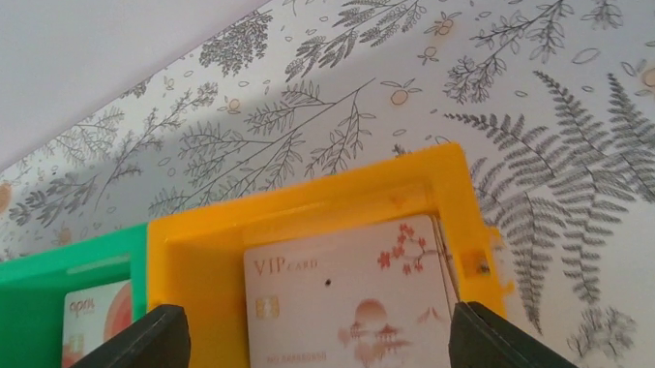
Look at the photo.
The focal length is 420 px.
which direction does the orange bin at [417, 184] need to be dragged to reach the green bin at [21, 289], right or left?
left
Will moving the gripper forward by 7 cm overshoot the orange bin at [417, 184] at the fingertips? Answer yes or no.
yes
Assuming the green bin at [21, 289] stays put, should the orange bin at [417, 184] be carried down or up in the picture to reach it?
down
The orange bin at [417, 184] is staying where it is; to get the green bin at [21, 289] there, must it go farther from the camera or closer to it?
closer
